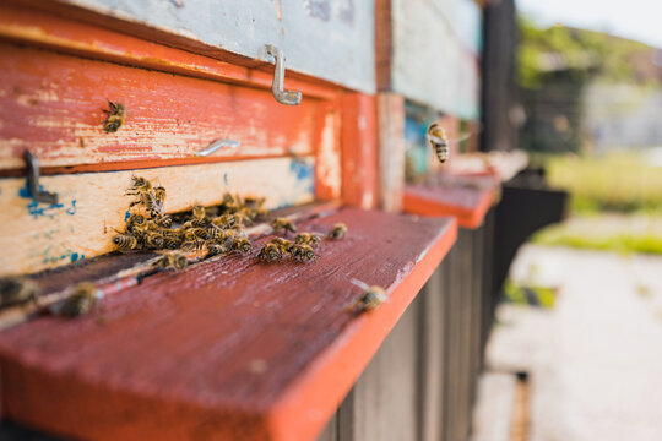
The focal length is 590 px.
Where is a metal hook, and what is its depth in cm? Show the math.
Position in the image: (280, 79)
Opposite edges: (270, 44), (289, 104)
Size in pixels = √((289 - 270)² + (104 - 44)²) = 63 px
Actual size ≈ 4.7 cm
Distance = focal length · actual size / size in pixels = 590 · 4.7 / 63 = 44.0 cm
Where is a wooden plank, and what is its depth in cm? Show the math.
Position in the image: (391, 150)
Opposite edges: (389, 92), (391, 211)
Size in pixels = √((391 - 389)² + (211 - 92)²) = 119 px
Actual size ≈ 13.8 cm
Distance = focal length · actual size / size in pixels = 590 · 13.8 / 119 = 68.4 cm
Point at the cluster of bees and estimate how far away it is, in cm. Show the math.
Position in the image: (209, 228)
Opposite edges: (125, 223), (341, 238)
Size in pixels = √((341 - 125)² + (238 - 223)²) = 217 px
Actual size ≈ 15.3 cm
Distance = focal length · actual size / size in pixels = 590 · 15.3 / 217 = 41.6 cm
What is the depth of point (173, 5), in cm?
37.1
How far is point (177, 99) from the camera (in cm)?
43.6
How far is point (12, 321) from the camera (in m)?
0.31
